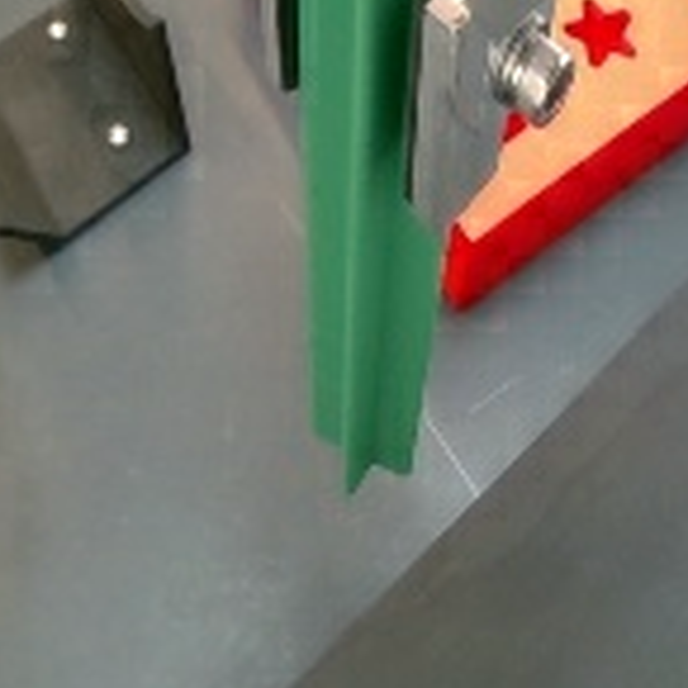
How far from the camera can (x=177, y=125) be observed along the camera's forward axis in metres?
0.390

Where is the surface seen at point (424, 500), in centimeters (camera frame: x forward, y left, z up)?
(33.7, -3.6, -5.2)

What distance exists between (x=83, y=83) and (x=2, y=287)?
0.101 m

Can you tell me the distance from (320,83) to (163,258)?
0.840ft

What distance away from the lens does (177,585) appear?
324 mm

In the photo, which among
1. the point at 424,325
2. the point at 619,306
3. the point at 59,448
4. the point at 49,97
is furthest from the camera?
the point at 49,97

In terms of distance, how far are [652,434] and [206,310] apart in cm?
20.8

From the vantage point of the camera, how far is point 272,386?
356 mm

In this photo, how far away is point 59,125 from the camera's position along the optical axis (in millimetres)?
402

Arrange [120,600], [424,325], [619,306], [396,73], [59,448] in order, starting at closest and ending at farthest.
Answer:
[396,73] < [424,325] < [120,600] < [59,448] < [619,306]

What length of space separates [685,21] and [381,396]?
26.6cm

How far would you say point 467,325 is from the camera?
1.200ft

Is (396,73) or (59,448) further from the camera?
(59,448)

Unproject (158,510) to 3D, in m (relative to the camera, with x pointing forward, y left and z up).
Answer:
(0.336, 0.083, -0.055)

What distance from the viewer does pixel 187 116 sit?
1.357 ft

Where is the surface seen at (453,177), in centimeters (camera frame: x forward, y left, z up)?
(12.8, -1.9, 2.2)

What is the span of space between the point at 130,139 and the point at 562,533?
0.268 meters

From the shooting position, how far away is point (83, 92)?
1.348ft

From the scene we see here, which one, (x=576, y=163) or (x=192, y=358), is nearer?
(x=576, y=163)

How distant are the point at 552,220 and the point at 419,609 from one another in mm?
159

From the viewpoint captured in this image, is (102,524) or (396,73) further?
(102,524)

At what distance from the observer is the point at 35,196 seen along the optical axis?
1.248 feet

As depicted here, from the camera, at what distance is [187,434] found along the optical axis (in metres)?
0.348
